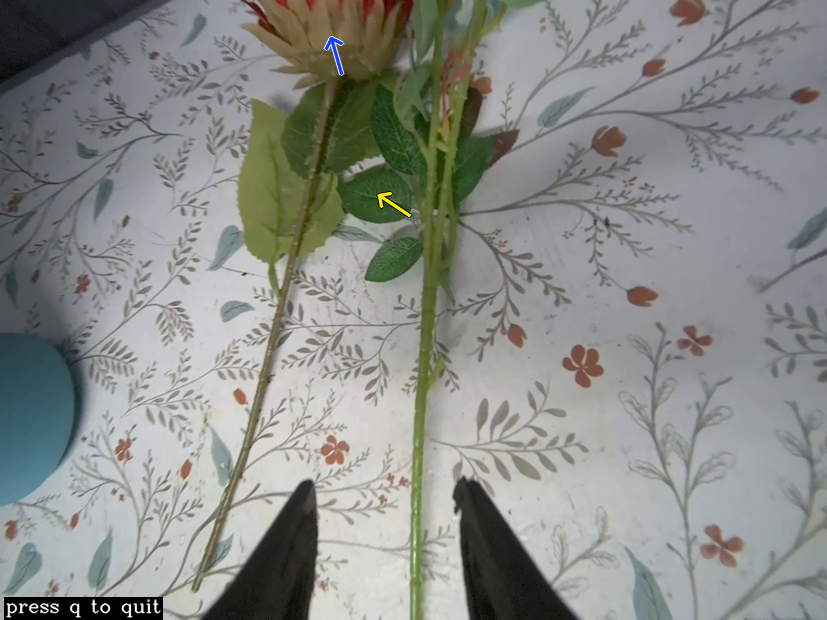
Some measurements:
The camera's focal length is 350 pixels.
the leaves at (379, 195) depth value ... 189 mm
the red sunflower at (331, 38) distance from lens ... 159 mm
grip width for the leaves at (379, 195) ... 37 mm
